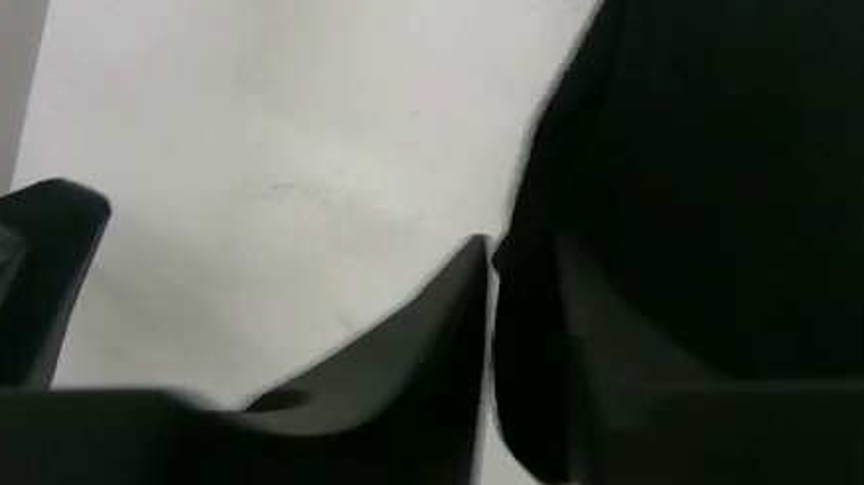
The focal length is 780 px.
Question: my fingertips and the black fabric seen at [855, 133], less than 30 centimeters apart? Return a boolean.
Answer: True

